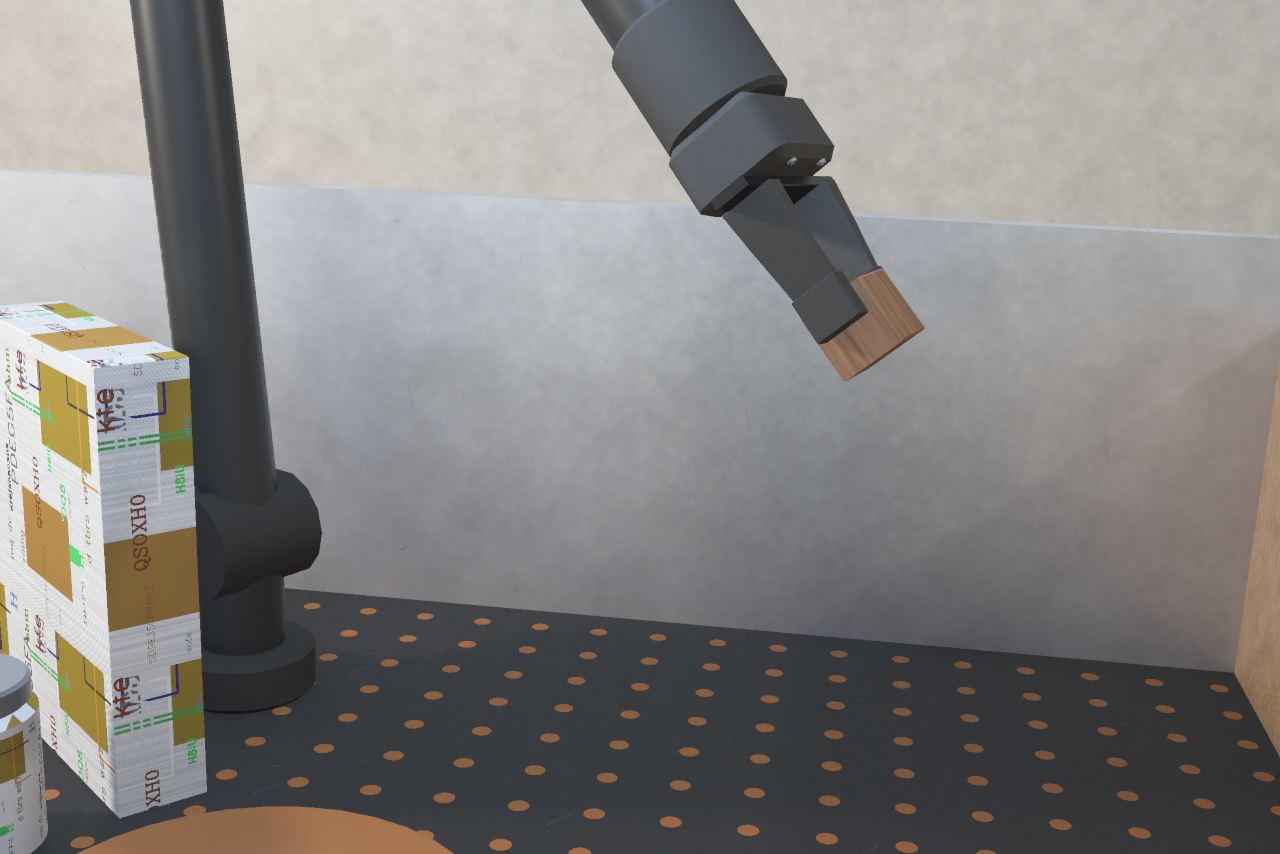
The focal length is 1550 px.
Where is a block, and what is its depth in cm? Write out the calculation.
Location: (873, 327)
Endpoints: (823, 351), (901, 295)
Span in the image = sqrt((901 - 823)^2 + (351 - 295)^2) = 96 px
Physical span: about 4.5 cm
Depth = focal length * physical span / span in the image = 1550 * 4.5 / 96 = 72.7 cm
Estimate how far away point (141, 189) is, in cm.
120.1
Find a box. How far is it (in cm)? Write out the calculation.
Location: (102, 550)
Endpoints: (87, 312), (107, 805)
Span in the image = sqrt((107 - 87)^2 + (805 - 312)^2) = 493 px
Physical span: about 29.8 cm
Depth = focal length * physical span / span in the image = 1550 * 29.8 / 493 = 93.7 cm
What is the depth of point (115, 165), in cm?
295.2
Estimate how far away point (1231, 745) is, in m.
1.049
